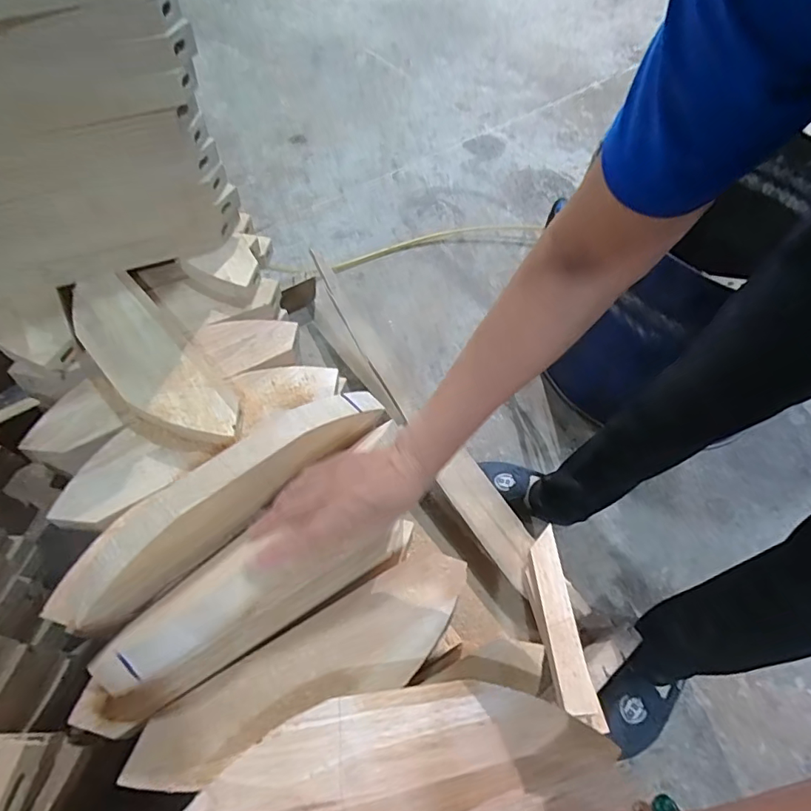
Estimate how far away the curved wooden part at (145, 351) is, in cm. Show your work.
Opposite edges: (87, 280), (216, 449)
Real size ≈ 25.0 cm
Apparent size = √((216 - 87)² + (449 - 280)²) = 213 px
Focal length ≈ 500 px
Distance = focal length · real size / apparent size = 500 · 25.0 / 213 = 58.7 cm
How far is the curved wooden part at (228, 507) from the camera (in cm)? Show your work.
Opposite edges: (65, 628), (366, 392)
Real size ≈ 36.5 cm
Apparent size = √((366 - 65)² + (628 - 392)²) = 382 px
Distance = focal length · real size / apparent size = 500 · 36.5 / 382 = 47.8 cm
